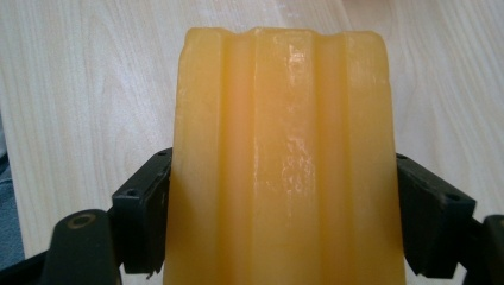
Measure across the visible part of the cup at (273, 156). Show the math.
Actual size ~ 6.7 cm
Opposite edges: (172, 156), (395, 156)
Apparent size = 395 - 172 = 223 px
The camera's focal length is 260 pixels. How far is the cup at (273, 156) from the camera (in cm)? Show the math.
Distance from the camera = focal length * actual size / apparent size = 260 * 6.7 / 223 = 7.8 cm
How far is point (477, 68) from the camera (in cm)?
16.8
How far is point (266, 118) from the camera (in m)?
0.077
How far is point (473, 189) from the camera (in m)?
0.156
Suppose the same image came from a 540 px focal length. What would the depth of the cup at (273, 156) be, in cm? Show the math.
Distance from the camera = focal length * actual size / apparent size = 540 * 6.7 / 223 = 16.2 cm
